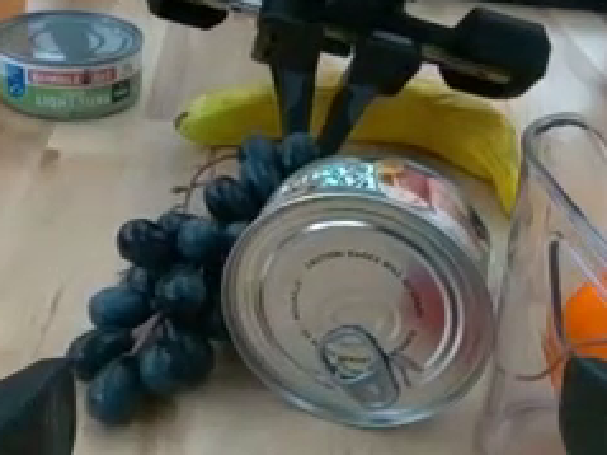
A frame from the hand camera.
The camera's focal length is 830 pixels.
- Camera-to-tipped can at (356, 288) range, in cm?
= 25.0
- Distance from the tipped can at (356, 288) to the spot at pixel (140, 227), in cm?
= 8.2
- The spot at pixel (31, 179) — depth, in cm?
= 38.9
